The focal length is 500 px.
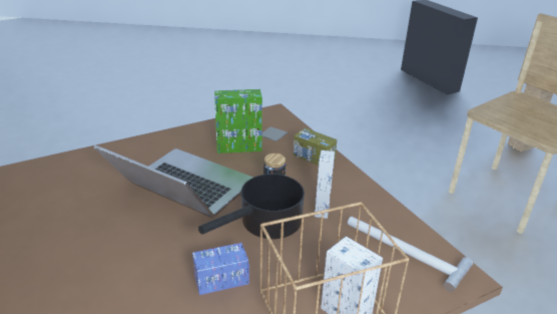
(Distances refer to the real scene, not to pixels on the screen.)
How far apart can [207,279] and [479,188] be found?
6.391 ft

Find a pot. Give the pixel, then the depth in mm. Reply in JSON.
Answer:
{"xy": [268, 199], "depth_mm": 1450}

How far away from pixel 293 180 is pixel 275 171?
81 millimetres

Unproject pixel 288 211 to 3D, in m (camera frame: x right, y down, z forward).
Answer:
(0.024, 0.138, 1.279)

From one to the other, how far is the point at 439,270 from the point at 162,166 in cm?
87.0

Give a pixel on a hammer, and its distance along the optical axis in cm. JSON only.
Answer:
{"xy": [421, 256], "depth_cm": 125.2}

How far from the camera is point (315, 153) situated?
5.286 ft

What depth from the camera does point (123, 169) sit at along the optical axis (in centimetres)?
140.2

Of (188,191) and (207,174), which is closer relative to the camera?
(188,191)

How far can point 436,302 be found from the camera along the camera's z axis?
3.788ft

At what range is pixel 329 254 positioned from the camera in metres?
1.034

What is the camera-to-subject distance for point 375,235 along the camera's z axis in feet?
4.328

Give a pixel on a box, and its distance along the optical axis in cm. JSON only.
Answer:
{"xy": [220, 268], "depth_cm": 112.6}

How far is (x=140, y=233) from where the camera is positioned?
52.10 inches

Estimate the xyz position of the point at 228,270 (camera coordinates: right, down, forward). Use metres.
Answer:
(-0.114, 0.259, 1.138)

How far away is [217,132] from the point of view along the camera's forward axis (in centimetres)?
163.1

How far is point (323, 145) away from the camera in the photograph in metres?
1.578
